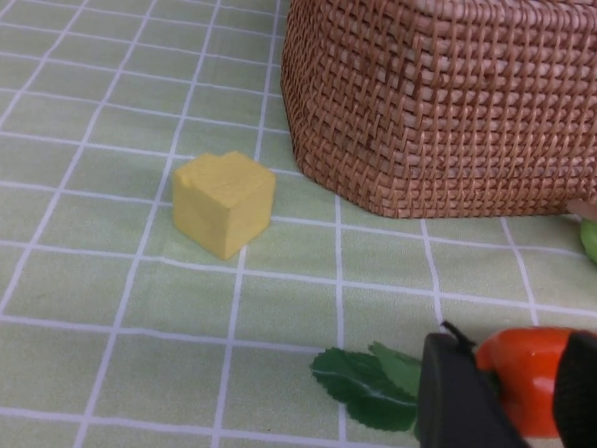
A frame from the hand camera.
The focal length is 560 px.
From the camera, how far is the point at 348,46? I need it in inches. roughly 10.4 inches
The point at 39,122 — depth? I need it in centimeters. roughly 31.4 centimeters
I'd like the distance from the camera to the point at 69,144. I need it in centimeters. roughly 30.6 centimeters
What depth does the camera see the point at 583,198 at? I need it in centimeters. roughly 31.7 centimeters
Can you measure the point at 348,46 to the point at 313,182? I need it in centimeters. roughly 8.1 centimeters
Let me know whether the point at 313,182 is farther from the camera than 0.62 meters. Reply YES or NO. NO
